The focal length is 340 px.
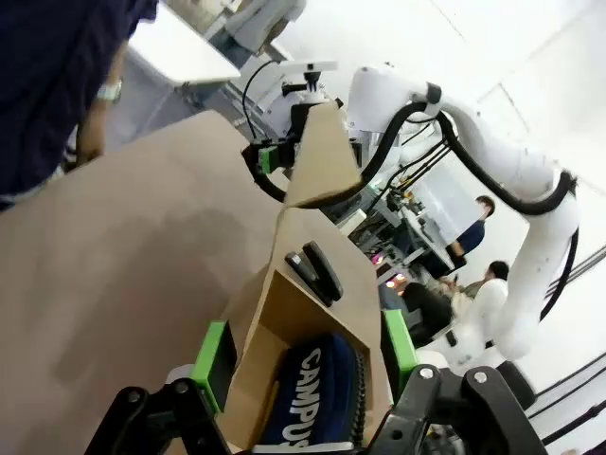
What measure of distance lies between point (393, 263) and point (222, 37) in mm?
2266

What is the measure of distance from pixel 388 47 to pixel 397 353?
3.822 m

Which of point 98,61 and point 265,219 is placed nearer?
point 98,61

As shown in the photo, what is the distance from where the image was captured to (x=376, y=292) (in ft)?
2.672

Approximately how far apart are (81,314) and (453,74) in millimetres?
3953

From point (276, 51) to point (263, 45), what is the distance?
288mm

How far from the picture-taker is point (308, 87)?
17.03 inches

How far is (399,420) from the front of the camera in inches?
3.19

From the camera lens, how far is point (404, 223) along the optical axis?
2.589 m

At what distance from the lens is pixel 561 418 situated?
1669mm

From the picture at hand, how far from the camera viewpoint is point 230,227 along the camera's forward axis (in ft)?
1.750

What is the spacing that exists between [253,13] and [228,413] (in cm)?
269.2

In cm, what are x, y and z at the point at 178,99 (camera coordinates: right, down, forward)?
(-106.3, -113.8, 264.8)

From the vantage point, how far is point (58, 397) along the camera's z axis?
19.5cm

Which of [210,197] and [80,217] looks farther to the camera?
[210,197]

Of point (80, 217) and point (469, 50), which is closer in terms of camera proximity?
point (80, 217)

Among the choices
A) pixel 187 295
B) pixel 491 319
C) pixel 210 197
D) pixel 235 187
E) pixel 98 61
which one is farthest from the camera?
pixel 491 319

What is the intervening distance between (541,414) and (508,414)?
8.883 ft

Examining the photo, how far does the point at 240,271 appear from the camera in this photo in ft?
1.579

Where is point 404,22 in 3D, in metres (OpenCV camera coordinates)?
(1.077, -2.234, 3.069)

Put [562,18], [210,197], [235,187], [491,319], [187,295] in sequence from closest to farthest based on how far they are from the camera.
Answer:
[187,295] → [210,197] → [235,187] → [491,319] → [562,18]

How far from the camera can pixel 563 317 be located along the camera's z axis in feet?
6.923

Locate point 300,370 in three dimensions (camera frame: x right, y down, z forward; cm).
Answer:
(-0.3, 16.4, 38.9)
